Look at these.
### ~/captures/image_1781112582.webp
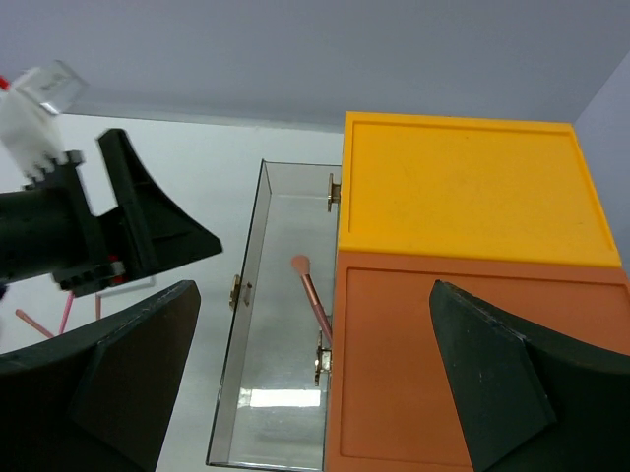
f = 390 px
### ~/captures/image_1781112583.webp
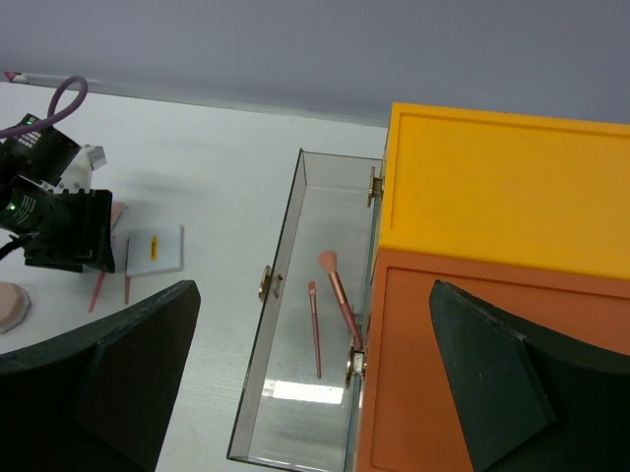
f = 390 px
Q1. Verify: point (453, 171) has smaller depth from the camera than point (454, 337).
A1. No.

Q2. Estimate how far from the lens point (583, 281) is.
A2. Approximately 0.281 m.

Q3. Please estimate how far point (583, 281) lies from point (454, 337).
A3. Approximately 0.222 m.

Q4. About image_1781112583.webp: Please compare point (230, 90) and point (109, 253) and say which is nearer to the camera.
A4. Point (109, 253).

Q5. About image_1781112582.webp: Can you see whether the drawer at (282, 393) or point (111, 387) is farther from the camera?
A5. The drawer at (282, 393).

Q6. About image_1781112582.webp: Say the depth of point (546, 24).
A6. Approximately 0.522 m.

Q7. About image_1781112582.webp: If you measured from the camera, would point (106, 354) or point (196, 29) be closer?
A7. Point (106, 354).

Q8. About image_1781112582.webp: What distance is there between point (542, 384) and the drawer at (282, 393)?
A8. Approximately 0.445 m.

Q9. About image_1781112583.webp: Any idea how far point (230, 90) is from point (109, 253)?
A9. Approximately 0.376 m.

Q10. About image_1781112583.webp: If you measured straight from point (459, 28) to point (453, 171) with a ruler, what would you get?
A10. Approximately 0.315 m.

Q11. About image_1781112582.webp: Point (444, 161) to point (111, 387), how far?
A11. Approximately 0.342 m.

